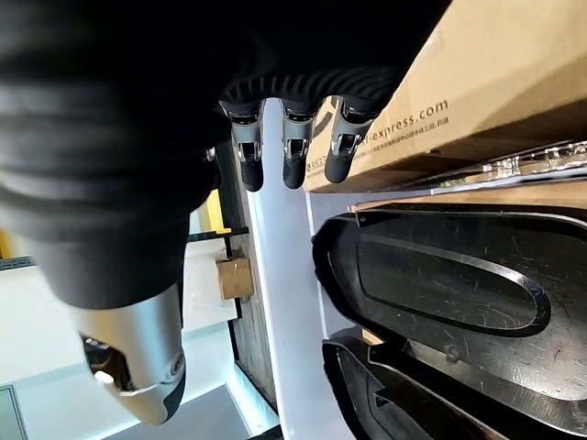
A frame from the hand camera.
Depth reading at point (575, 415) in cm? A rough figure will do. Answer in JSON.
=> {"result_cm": 18}
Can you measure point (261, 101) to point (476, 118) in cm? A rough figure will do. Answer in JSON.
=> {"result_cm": 14}
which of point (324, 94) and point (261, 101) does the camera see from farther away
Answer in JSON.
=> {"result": "point (261, 101)"}
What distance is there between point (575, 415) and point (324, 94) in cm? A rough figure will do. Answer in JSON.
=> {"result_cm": 25}
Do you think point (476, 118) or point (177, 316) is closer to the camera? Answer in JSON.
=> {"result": "point (177, 316)"}
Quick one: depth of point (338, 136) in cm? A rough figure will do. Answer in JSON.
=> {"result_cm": 14}
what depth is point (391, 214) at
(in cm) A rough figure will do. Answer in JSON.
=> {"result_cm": 26}
